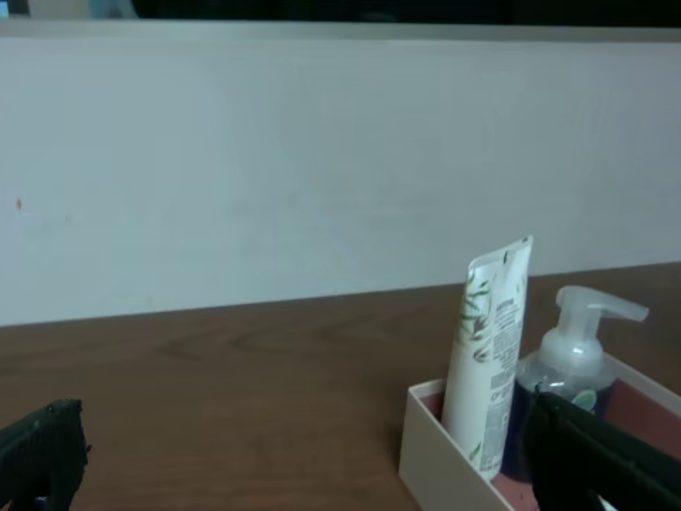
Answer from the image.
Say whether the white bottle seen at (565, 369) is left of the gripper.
no
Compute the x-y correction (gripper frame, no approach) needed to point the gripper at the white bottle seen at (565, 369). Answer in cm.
right 20.4 cm and down 15.7 cm
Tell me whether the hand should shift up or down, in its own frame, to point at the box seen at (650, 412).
down
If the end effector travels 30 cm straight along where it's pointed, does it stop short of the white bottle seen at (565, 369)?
no
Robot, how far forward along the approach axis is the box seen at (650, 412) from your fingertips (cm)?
about 20.1 cm
